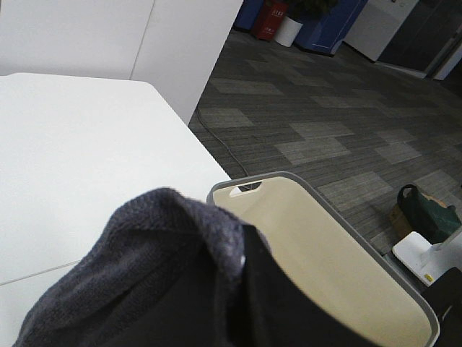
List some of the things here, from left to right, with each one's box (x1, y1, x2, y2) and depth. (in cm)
1. beige plastic bin: [208, 171, 440, 347]; 68.7 cm
2. red box: [251, 0, 288, 40]; 526.3 cm
3. dark green bag: [397, 184, 462, 244]; 254.2 cm

